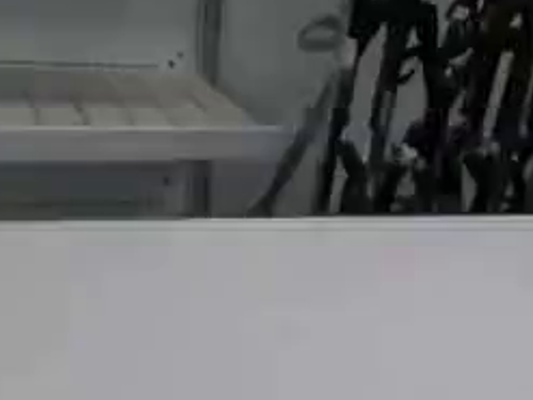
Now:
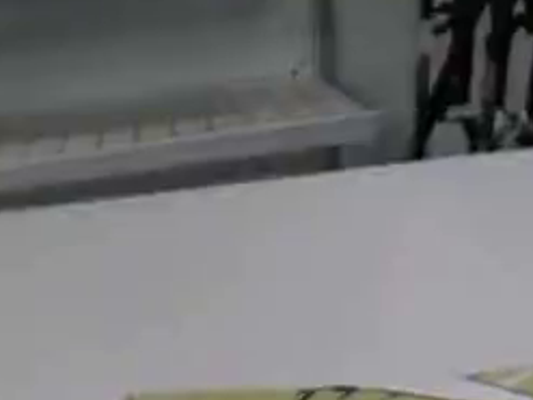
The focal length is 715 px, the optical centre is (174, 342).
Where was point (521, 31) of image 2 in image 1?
[415, 63]
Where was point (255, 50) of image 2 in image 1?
[129, 31]
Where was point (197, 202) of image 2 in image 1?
[122, 247]
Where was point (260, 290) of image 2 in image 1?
out of view
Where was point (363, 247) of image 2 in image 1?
[390, 362]
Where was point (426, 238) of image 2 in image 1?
[466, 354]
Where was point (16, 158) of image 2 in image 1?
out of view
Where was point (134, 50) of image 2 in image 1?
out of view
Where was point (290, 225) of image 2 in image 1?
[270, 308]
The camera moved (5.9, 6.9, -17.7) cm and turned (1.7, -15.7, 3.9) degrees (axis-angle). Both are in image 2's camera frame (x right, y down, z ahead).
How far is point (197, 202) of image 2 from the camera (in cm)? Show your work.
In image 1: (122, 247)
Lens distortion: small
Without the rotation = (122, 247) rotated by (-1.7, 15.7, -3.9) degrees = (314, 264)
Parallax in x = 314 − 197 = 117 px
Pixels from centre = 314 − 174 = 140 px
Depth = (focal length × move right − pixels from centre × move ahead) ÷ parallax = (715 × 5.9 − 140 × (-17.7)) ÷ 117 = (4218.5 − (-2478)) ÷ 117 = 6696.5 ÷ 117 = 57.2 cm
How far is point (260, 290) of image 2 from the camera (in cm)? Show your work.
In image 1: out of view, so can't triangulate
Depth ≈ 42.2 cm
